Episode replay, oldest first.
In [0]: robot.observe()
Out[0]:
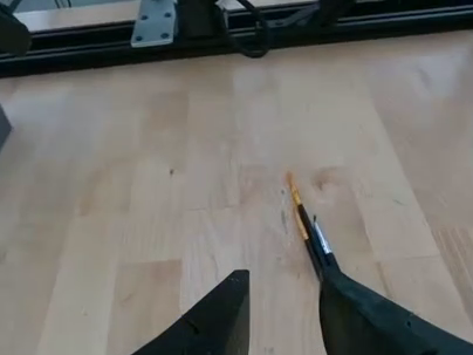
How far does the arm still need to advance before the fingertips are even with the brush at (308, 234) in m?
Roughly 0.167 metres.
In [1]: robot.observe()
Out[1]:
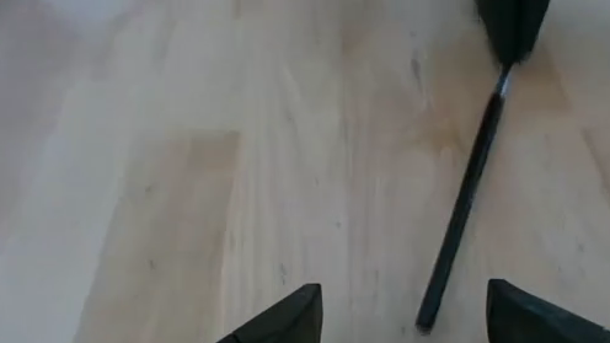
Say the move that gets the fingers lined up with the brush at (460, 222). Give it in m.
0.024 metres to the right and 0.007 metres up, then it's aligned.
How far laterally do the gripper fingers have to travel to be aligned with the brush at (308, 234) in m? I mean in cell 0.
About 0.035 metres to the right.
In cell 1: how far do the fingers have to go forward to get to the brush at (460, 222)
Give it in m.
It's 0.039 metres.
